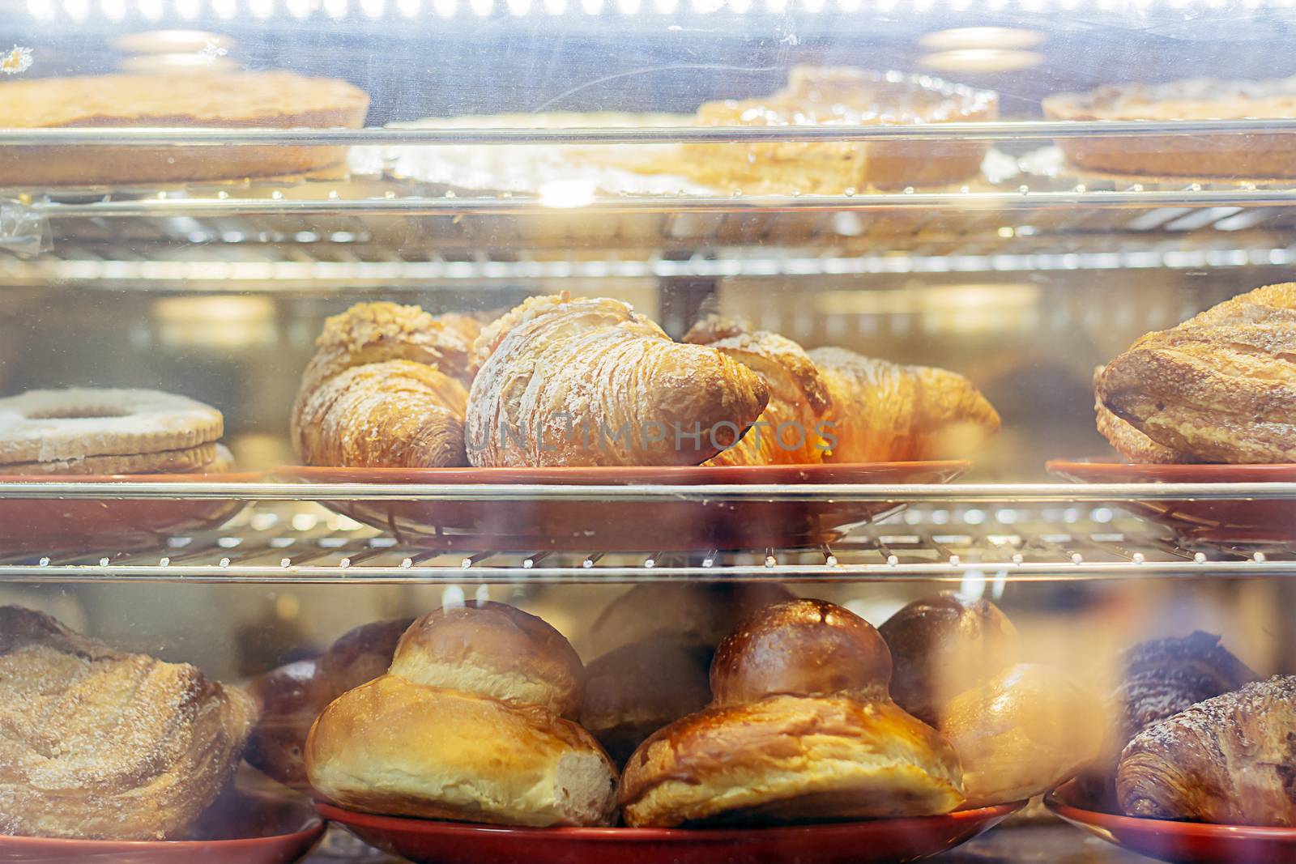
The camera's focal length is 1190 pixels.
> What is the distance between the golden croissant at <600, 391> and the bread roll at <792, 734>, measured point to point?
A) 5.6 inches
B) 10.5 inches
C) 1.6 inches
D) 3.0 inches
A)
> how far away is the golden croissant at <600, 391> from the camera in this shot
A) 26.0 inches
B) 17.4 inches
B)
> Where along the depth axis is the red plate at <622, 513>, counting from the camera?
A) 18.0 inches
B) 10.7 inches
A)
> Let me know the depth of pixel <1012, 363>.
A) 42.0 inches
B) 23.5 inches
B)
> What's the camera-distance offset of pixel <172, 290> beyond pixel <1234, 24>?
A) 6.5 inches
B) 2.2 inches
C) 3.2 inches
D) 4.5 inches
D)
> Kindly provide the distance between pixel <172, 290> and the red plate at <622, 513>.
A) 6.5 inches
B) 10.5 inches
B)
